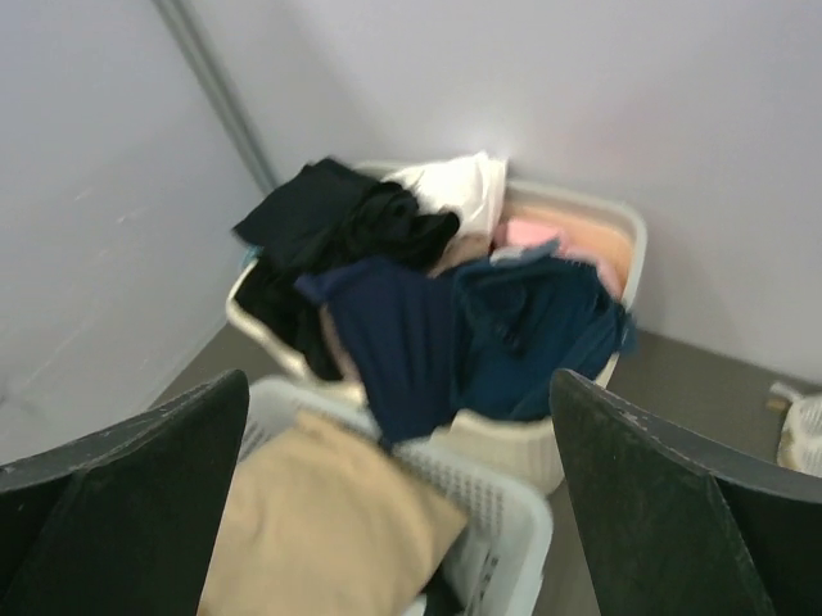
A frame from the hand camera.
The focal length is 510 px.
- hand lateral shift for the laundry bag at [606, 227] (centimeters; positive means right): 19.2
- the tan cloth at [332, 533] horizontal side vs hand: left
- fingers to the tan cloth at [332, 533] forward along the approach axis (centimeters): 5.5
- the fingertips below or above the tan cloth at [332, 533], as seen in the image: above
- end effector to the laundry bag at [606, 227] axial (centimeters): 28.9
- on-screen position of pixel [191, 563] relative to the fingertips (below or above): below
